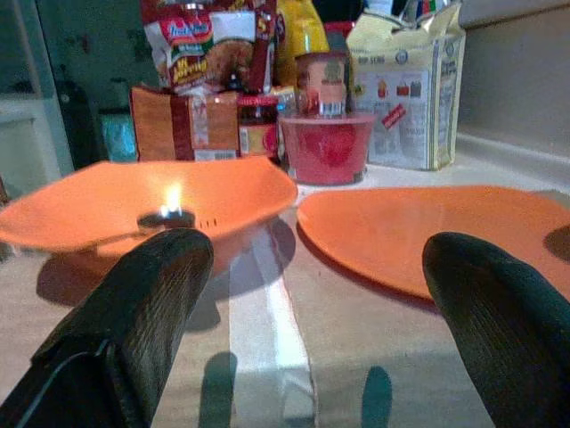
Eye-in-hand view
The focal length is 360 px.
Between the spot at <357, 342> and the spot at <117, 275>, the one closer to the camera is the spot at <117, 275>.
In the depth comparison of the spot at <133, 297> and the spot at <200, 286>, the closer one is the spot at <133, 297>.
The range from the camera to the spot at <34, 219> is 8.6 in.
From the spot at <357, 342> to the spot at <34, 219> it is 8.0 in.
